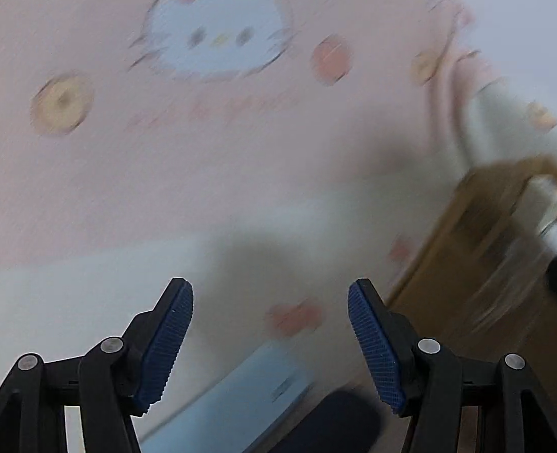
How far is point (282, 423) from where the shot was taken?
224mm

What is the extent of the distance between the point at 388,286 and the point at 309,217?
0.445 feet

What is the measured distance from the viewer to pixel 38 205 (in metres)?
0.27

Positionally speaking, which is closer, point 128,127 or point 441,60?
point 128,127

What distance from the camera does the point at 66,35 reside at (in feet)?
0.72

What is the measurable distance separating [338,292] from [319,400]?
0.13 metres

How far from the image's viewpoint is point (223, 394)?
225 millimetres

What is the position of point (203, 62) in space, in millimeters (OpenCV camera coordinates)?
(-84, -182, 305)

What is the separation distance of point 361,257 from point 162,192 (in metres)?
0.25

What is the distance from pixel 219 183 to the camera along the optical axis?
0.36m

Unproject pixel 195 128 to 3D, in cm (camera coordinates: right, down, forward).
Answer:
(-9.3, -10.9, 32.9)

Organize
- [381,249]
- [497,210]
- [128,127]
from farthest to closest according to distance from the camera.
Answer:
1. [381,249]
2. [128,127]
3. [497,210]

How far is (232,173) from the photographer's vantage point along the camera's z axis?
36.5cm

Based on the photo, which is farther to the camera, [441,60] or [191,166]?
[441,60]

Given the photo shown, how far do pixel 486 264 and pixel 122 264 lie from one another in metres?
0.34

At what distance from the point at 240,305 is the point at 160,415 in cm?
13.6

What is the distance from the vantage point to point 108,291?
27.5cm

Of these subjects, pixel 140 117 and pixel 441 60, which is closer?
pixel 140 117

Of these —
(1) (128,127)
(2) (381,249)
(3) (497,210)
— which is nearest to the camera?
(3) (497,210)

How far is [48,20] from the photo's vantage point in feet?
0.66

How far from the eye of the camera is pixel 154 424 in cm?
20.3

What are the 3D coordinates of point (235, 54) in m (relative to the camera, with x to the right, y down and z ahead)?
(-0.050, -0.198, 0.320)

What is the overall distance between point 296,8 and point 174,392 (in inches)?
17.51
